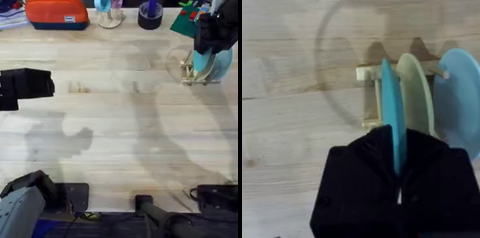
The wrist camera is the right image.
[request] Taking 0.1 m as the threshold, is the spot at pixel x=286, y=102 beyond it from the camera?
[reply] Yes.
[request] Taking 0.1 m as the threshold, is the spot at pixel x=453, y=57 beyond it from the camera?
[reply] Yes.
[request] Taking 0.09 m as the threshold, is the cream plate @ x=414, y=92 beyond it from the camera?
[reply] Yes.
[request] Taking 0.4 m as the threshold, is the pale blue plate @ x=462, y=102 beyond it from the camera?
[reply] No.
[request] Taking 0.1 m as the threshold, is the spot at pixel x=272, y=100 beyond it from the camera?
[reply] Yes.
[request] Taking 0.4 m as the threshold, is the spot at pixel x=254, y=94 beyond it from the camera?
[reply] No.
